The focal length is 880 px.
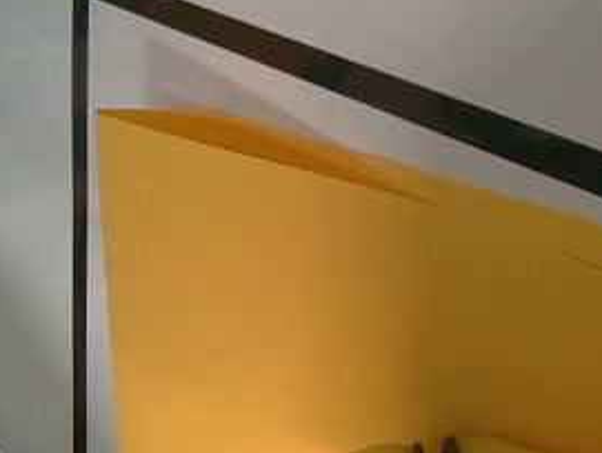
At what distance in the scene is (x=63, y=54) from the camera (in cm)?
12.9

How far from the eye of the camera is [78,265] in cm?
14.1

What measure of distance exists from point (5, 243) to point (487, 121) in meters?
0.102

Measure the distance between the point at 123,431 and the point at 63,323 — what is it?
0.073 feet

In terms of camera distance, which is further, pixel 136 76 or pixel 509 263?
pixel 136 76

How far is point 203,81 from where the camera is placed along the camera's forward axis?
0.109 metres

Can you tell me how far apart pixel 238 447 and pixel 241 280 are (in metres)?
0.024

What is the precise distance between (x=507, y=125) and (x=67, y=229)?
8.3 centimetres

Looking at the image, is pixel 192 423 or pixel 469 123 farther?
pixel 192 423

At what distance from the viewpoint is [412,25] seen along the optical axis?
0.084 meters

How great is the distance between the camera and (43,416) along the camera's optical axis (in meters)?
0.163

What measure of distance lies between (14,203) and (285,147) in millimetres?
68

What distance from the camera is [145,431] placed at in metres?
0.134

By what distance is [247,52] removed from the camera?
101 mm

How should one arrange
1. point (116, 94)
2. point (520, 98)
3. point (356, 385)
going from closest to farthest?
point (520, 98) → point (356, 385) → point (116, 94)

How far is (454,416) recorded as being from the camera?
91 mm

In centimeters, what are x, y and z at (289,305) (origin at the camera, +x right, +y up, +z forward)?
(-0.1, -0.9, 10.4)

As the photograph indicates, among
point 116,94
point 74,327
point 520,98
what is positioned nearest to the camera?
point 520,98

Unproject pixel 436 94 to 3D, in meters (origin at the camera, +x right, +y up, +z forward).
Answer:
(0.013, 0.013, 0.084)

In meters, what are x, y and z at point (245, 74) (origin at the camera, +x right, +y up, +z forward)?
(-0.006, 0.018, 0.103)

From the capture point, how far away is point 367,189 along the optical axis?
0.297ft
